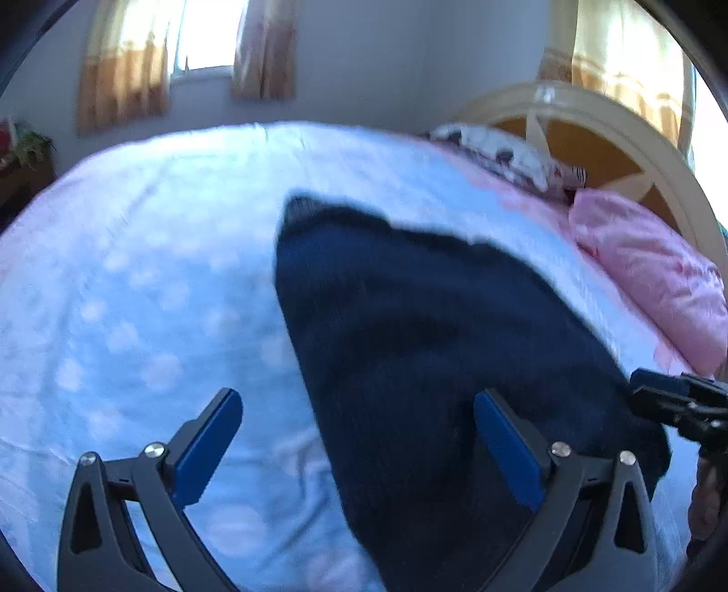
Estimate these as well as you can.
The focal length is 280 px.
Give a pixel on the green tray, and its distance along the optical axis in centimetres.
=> not in the image
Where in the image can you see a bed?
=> (136, 273)
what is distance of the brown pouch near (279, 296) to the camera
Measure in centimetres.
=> not in view
